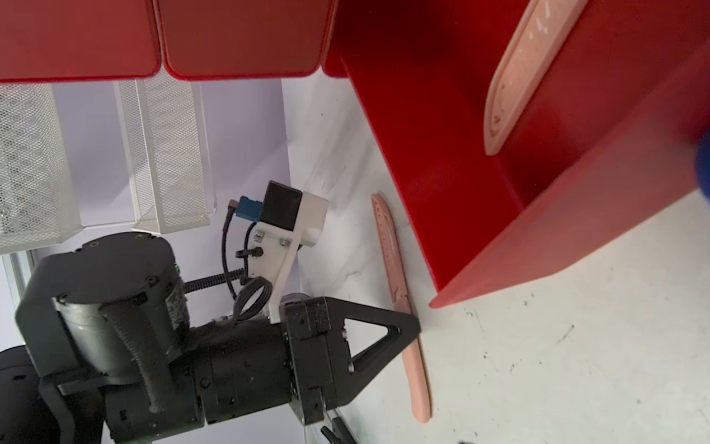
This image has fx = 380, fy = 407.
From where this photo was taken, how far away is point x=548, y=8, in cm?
approximately 15.5 centimetres

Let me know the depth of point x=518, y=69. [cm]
approximately 17.1 centimetres

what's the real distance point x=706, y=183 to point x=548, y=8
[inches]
approximately 3.9 inches

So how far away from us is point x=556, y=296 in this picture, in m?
approximately 0.172 metres

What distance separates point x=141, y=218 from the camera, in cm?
approximately 52.1 centimetres

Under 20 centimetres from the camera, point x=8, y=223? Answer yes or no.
no

